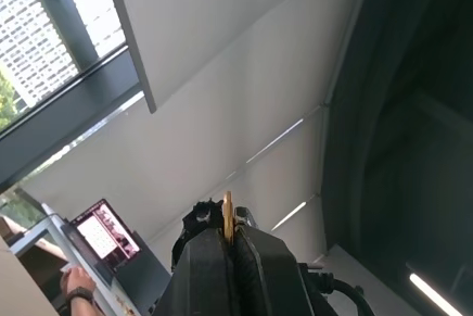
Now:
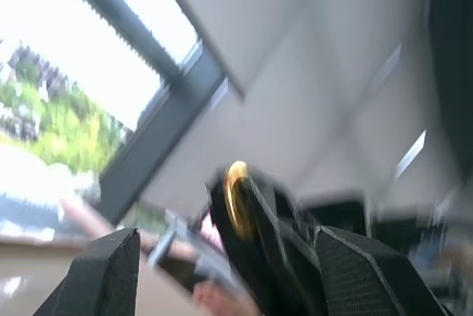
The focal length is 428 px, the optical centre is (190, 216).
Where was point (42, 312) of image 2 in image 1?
on the gripper
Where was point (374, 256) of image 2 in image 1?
on the gripper
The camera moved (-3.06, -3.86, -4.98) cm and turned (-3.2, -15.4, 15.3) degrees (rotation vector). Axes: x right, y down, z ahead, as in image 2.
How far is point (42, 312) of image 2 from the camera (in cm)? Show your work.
Same point in image 1: it moves with the camera, so can't triangulate
Estimated depth ≈ 6.8 cm
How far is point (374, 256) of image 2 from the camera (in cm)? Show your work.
Same point in image 1: it moves with the camera, so can't triangulate
Estimated depth ≈ 7.7 cm
